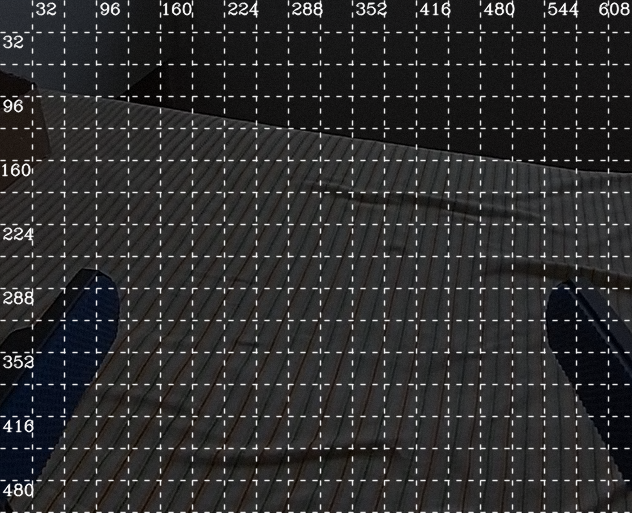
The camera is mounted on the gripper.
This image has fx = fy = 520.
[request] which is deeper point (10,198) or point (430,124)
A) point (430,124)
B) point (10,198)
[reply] A
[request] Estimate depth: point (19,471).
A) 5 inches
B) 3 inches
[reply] B
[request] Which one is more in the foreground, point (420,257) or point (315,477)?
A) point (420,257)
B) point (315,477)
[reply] B
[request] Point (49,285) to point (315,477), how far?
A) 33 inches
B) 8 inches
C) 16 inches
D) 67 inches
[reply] B
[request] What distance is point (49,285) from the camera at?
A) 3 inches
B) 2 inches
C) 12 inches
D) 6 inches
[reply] C
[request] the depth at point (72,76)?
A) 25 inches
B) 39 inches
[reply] A
